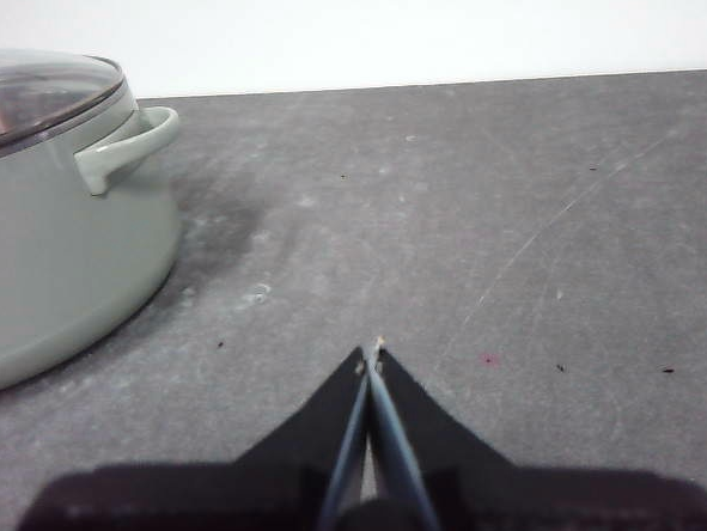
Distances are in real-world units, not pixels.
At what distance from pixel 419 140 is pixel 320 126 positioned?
0.133 meters

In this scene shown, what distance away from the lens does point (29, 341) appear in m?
0.288

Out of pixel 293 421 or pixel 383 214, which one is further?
pixel 383 214

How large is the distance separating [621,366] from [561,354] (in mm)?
30

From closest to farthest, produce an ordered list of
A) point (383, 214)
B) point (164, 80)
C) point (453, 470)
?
point (453, 470)
point (383, 214)
point (164, 80)

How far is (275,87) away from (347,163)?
0.309 meters

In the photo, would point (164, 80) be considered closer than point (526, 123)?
No

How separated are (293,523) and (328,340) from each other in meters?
0.270

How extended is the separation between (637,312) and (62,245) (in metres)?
0.320

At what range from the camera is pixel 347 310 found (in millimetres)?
344

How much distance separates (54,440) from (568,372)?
26.7 cm

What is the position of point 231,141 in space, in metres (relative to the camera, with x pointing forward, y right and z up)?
(0.625, -0.141, 0.143)

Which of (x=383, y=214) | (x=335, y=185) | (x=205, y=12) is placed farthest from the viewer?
(x=205, y=12)

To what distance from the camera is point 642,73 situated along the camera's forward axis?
2.220ft

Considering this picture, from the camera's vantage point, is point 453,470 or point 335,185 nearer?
point 453,470

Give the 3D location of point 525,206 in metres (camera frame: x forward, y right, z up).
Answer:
(0.429, 0.138, 0.048)

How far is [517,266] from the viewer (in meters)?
0.363

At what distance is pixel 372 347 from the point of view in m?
0.310

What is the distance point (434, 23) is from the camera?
0.701m

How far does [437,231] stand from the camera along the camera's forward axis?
0.413 metres

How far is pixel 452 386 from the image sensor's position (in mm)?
282

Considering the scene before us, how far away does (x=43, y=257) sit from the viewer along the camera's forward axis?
281 millimetres

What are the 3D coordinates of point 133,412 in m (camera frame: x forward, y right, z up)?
(0.293, -0.117, -0.078)
